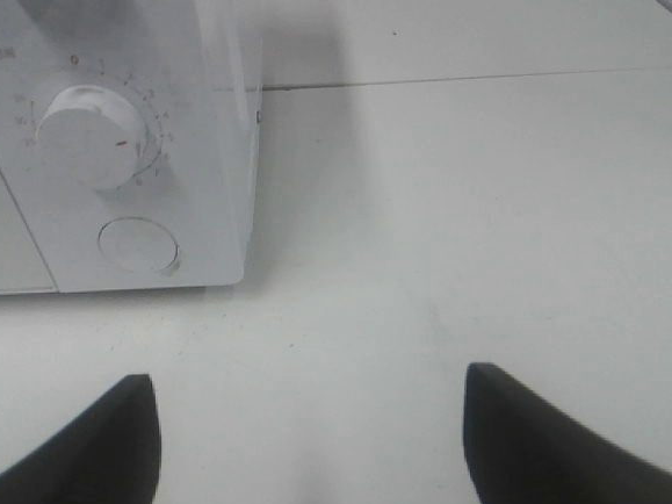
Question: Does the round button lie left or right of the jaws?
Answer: left

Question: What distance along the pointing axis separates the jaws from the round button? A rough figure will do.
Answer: about 15 centimetres

